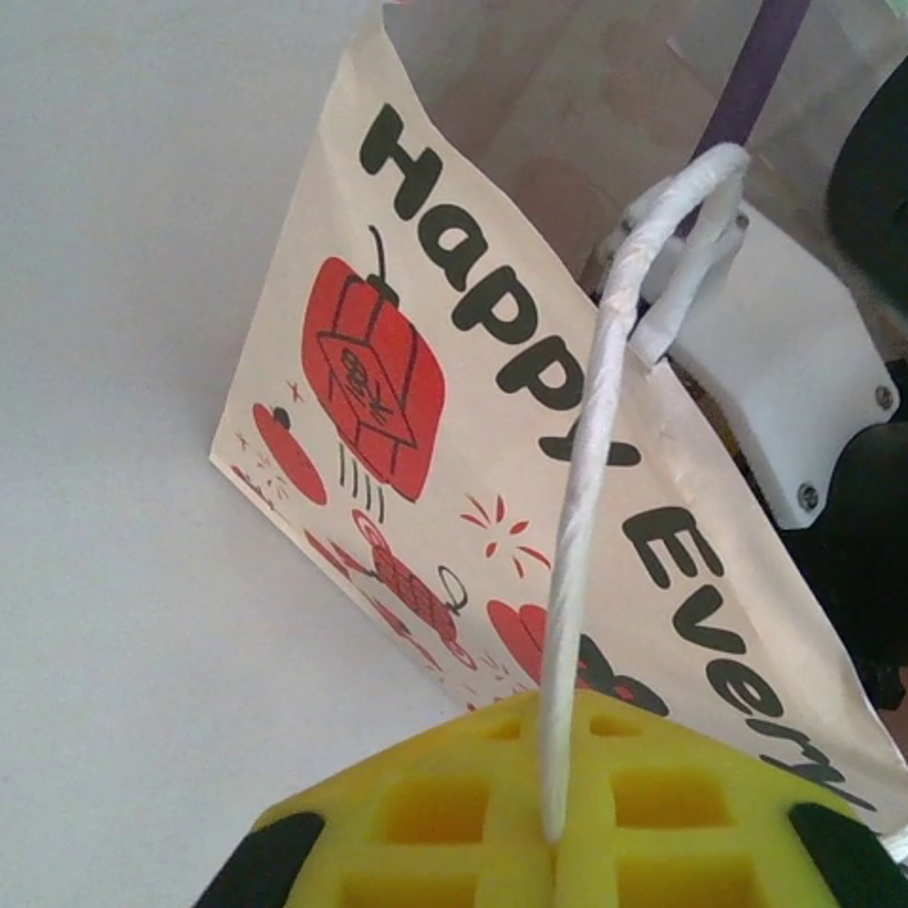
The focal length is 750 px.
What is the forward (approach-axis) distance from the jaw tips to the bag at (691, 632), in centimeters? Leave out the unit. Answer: 2.6
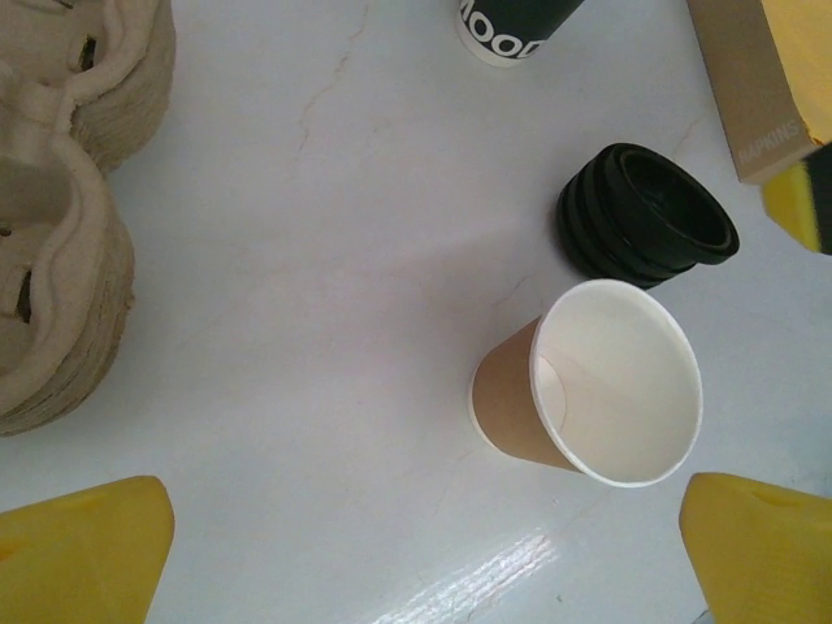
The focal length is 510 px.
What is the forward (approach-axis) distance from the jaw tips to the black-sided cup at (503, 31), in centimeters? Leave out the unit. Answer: 30.5
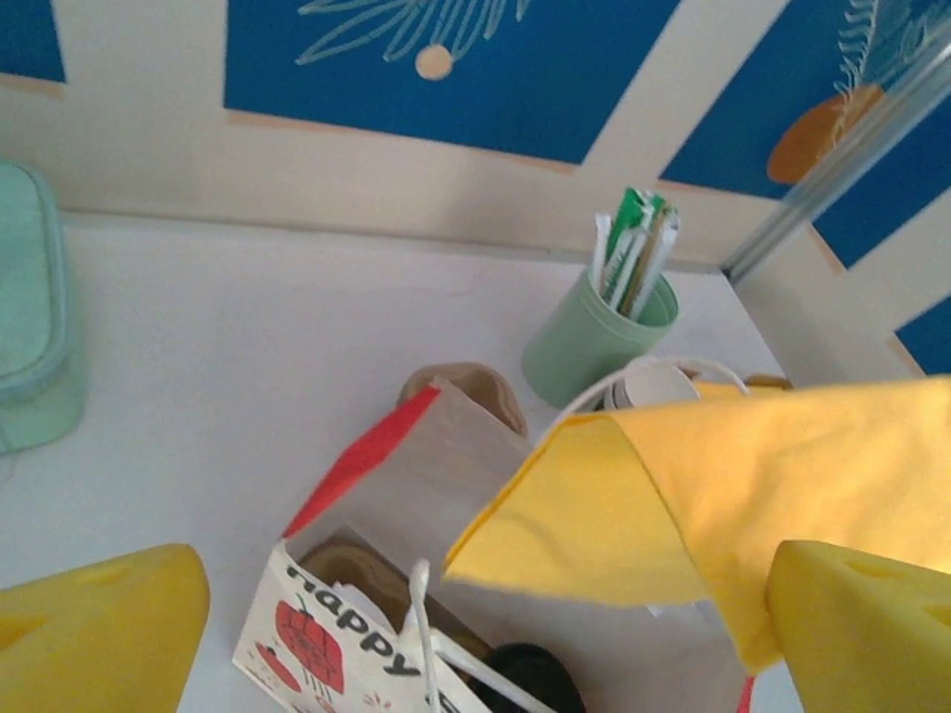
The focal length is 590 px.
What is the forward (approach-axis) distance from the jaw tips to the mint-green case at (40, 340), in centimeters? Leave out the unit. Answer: 29.6
